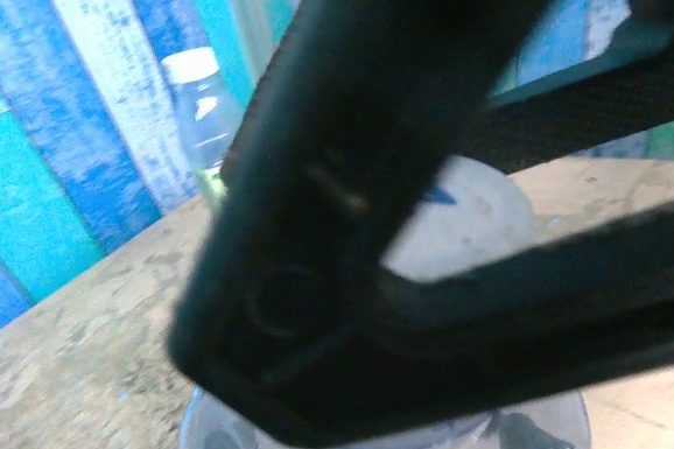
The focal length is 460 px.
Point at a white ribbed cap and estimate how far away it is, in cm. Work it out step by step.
Position in the image: (192, 64)
Opposite edges: (166, 73), (215, 57)
Apparent size = √((215 − 166)² + (73 − 57)²) = 52 px
Actual size ≈ 4.0 cm
Distance from the camera = focal length × actual size ÷ apparent size = 460 × 4.0 ÷ 52 = 35.4 cm
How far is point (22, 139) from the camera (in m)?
0.469
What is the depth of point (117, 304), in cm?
45.7
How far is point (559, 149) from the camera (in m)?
0.070
